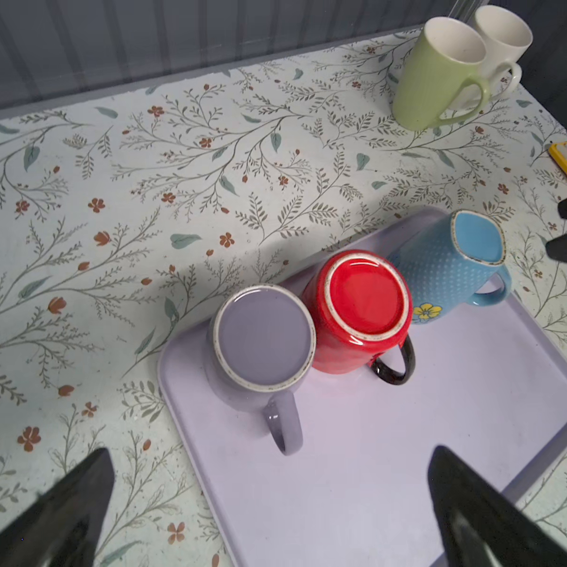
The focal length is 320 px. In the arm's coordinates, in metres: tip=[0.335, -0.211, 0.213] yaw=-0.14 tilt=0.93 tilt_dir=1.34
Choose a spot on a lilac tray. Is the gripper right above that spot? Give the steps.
Lilac tray: pixel (334, 504)
Spot straight below the gripper: (237, 457)
Gap right in the image ≈ 0.082 m
Gap up in the image ≈ -0.034 m
Image right, in the arm's axes = (cos(yaw), sin(yaw)) = (cos(-0.14), sin(-0.14)) = (0.990, -0.140)
Image up, in the arm's axes = (-sin(yaw), cos(yaw)) = (0.140, 0.990)
Move = gap right × image right + gap up × image up = 0.082 × (0.990, -0.140) + (-0.034) × (0.140, 0.990) = (0.076, -0.045) m
Target = tip + move = (0.335, -0.211) + (0.076, -0.045) = (0.411, -0.256) m
Length of the move = √(0.076² + (-0.045)²) = 0.088 m
Lined up (within 0.02 m)? 0.088 ≥ 0.02, so no
